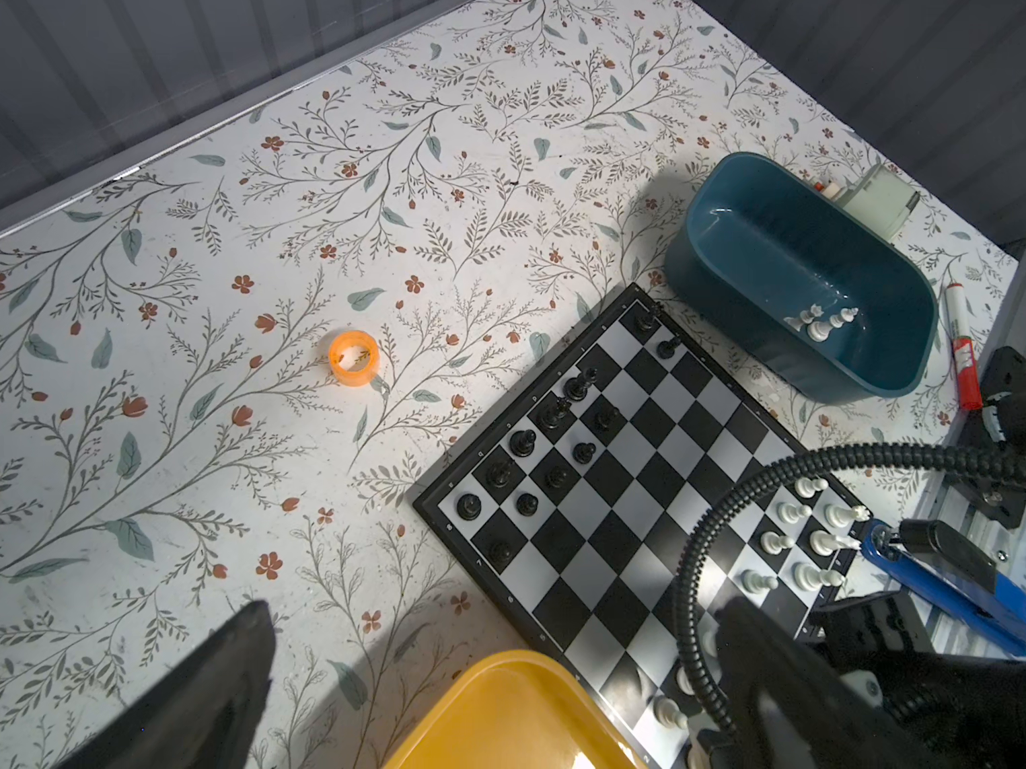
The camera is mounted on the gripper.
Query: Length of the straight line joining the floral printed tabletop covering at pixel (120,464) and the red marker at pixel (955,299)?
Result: 0.820 m
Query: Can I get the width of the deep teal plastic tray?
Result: 0.171 m
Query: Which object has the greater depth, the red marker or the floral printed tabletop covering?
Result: the red marker
